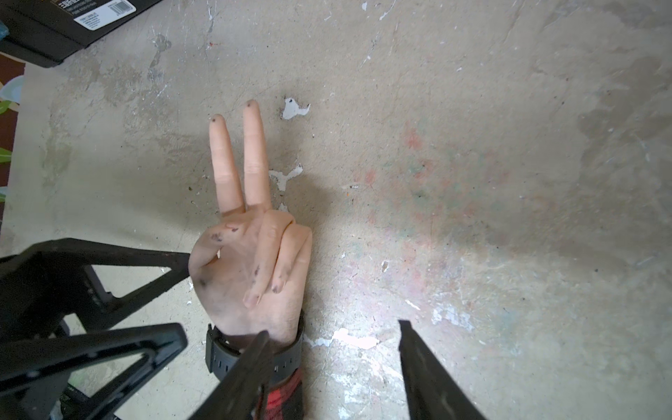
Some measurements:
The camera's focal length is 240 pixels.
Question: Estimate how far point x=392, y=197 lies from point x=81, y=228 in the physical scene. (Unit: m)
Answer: 0.451

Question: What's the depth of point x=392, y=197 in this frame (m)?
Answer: 0.206

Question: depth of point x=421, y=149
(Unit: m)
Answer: 0.200

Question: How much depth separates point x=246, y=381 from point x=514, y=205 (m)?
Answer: 0.107

